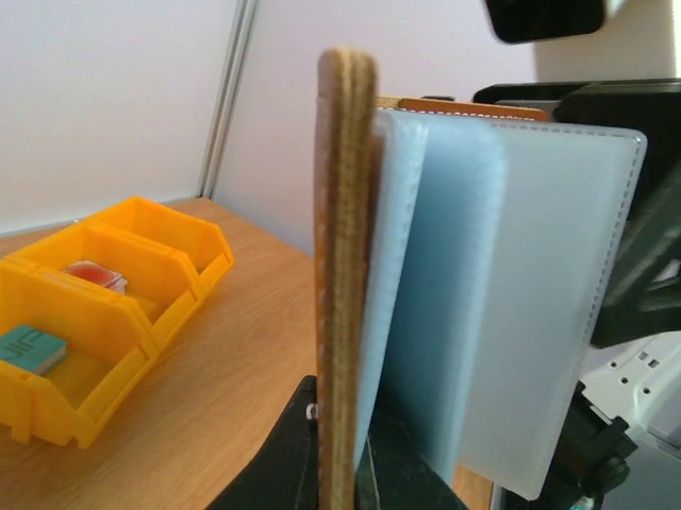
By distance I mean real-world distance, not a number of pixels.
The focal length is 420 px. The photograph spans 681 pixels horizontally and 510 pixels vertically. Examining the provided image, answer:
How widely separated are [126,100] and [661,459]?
99.7 centimetres

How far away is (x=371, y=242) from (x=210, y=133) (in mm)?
895

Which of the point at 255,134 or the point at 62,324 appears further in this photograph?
the point at 255,134

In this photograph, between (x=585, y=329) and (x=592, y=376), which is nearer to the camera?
(x=585, y=329)

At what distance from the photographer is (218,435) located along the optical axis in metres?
0.41

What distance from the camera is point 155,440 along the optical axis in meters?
0.39

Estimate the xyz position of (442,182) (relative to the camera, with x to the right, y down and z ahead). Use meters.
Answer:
(0.018, -0.012, 0.070)

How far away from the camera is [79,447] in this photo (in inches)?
14.13

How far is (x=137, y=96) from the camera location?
0.68 m

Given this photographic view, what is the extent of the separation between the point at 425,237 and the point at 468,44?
27.04 inches

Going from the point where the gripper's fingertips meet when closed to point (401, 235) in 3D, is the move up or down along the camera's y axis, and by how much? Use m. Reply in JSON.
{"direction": "up", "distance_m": 0.036}

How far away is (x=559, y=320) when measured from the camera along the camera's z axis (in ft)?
0.30

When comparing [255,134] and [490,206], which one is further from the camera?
[255,134]

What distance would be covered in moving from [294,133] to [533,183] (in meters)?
0.78

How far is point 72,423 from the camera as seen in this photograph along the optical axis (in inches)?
13.01

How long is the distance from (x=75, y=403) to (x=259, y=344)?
8.58 inches

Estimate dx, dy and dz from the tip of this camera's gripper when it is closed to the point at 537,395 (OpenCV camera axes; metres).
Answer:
(0.047, 0.000, 0.003)

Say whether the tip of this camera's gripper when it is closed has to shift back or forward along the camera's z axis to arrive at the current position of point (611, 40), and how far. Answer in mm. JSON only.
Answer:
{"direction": "forward", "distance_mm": 46}

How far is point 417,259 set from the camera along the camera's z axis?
2.97 inches

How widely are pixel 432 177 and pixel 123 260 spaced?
54.8 cm

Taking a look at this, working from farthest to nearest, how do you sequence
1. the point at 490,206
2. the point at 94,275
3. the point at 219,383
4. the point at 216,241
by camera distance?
1. the point at 216,241
2. the point at 94,275
3. the point at 219,383
4. the point at 490,206

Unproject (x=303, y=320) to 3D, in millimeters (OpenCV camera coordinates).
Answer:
(-51, 104, 635)

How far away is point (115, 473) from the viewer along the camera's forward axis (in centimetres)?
35.2

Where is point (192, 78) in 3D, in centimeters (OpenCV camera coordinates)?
(-26.9, -32.2, 76.7)

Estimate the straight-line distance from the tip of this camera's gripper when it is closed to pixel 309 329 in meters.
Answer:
0.53

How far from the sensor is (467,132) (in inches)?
2.70

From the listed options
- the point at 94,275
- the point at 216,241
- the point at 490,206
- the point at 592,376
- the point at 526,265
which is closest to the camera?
the point at 490,206
